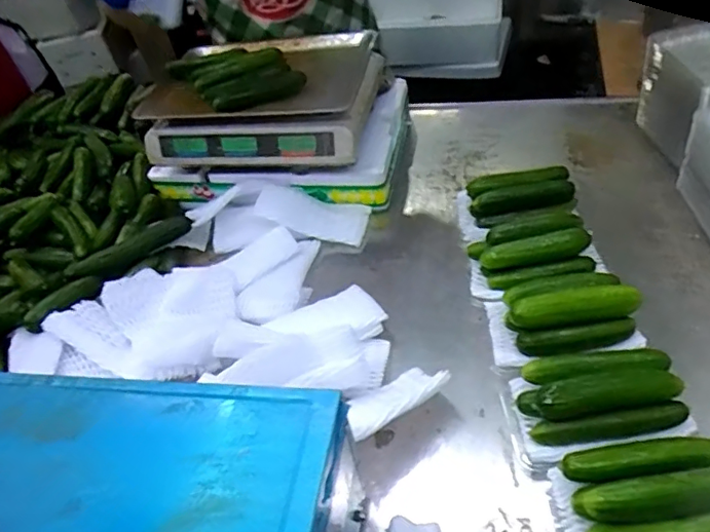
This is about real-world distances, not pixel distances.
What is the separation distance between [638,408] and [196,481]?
1.326ft

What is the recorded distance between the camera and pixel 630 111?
37.77 inches

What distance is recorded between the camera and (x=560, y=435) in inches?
22.12

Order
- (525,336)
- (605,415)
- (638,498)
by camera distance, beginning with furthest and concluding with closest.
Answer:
(525,336)
(605,415)
(638,498)

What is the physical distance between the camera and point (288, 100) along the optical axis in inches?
32.72

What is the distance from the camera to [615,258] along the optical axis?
74.8cm

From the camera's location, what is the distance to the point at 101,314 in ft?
2.48

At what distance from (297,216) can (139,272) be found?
233 millimetres

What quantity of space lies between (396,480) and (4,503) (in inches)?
13.72

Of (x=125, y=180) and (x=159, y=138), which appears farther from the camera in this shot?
(x=125, y=180)

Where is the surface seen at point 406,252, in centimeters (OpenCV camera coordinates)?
(7.3, -2.0, 83.1)

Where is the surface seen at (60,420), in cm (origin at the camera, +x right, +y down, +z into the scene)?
(-24.8, 13.0, 49.3)

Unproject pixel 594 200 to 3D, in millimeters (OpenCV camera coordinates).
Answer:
(342, -93, 835)

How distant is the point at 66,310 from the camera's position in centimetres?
74.4

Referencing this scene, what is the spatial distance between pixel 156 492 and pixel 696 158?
0.72 m

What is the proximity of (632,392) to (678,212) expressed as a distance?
1.135ft

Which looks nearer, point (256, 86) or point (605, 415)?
point (605, 415)

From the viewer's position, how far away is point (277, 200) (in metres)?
0.85

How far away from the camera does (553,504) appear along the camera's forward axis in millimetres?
535

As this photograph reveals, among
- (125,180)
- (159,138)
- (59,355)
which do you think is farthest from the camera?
(125,180)

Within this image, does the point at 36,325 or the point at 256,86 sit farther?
the point at 256,86

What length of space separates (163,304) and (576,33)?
1.33 m

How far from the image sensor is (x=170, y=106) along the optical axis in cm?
81.2
